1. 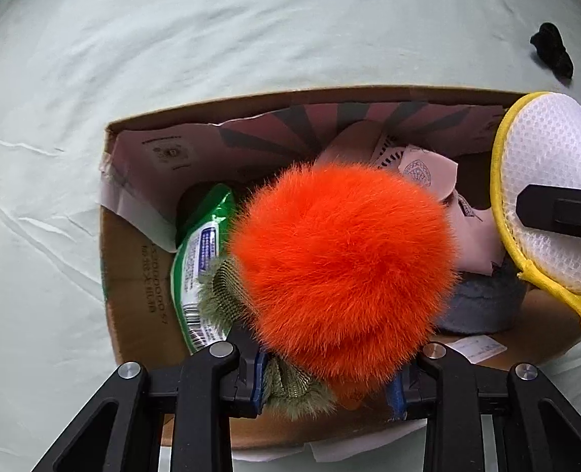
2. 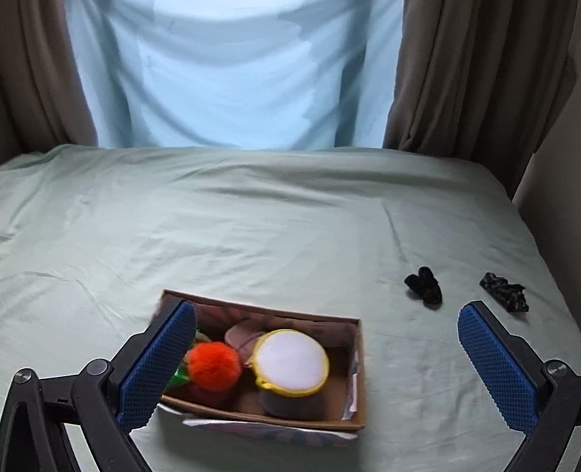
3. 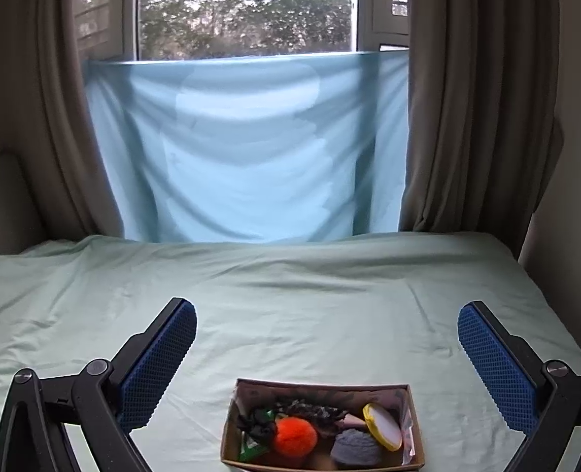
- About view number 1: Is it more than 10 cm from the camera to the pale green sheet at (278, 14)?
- yes
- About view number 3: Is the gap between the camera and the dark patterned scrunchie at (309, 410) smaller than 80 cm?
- yes
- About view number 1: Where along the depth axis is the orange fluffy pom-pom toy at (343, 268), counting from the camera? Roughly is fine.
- Seen from the camera, the orange fluffy pom-pom toy at (343, 268) lies at a depth of 6 cm.
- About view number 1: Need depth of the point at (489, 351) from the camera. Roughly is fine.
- The point at (489, 351) has a depth from the camera of 14 cm.
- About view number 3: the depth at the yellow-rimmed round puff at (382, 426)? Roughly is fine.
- In camera coordinates, the yellow-rimmed round puff at (382, 426) has a depth of 42 cm.
